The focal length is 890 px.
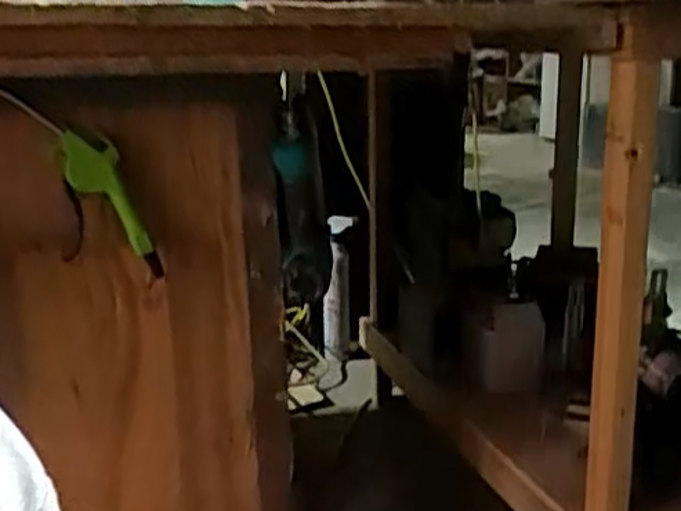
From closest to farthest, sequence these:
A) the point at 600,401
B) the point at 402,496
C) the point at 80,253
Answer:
the point at 80,253 → the point at 600,401 → the point at 402,496

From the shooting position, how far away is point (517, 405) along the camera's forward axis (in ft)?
4.423

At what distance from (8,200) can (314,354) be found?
51.71 inches

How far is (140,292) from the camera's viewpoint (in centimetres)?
98.2

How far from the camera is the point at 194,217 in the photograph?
1015 mm

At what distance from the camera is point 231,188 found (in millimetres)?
995

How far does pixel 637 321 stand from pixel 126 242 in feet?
1.905

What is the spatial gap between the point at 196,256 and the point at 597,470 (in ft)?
1.908

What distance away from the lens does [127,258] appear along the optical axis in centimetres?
96.9

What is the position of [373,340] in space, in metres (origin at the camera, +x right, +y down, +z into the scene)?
(0.070, 0.180, 1.881)

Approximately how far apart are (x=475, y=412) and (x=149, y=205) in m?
0.662

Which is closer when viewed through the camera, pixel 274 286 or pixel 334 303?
pixel 274 286

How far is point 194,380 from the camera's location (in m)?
1.079

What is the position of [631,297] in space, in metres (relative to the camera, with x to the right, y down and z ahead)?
(0.336, 0.049, 1.011)

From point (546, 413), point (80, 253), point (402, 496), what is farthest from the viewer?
point (402, 496)

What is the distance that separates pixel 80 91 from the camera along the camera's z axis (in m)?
0.994

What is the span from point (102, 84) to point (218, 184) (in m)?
0.162

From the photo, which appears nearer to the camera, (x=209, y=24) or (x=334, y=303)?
(x=209, y=24)

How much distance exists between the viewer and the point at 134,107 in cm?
97.4

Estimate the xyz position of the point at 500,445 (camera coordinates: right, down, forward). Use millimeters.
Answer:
(248, 294, 1367)

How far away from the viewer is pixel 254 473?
3.595 ft

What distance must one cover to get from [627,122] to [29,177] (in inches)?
25.78
